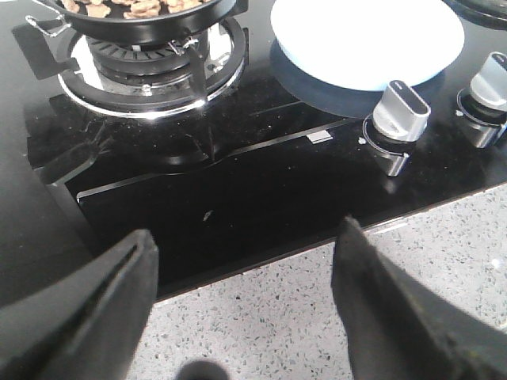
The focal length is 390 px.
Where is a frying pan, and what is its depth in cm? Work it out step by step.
Pixel: (150, 31)
Edges: (28, 22), (216, 22)
Size in pixels = 216 - 28 = 188 px
Real size: about 14.5 cm
Distance from the camera = focal length * real size / size in pixels = 390 * 14.5 / 188 = 30.1 cm
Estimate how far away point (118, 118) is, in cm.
33.1
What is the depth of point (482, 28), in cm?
41.6
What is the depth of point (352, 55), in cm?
37.6
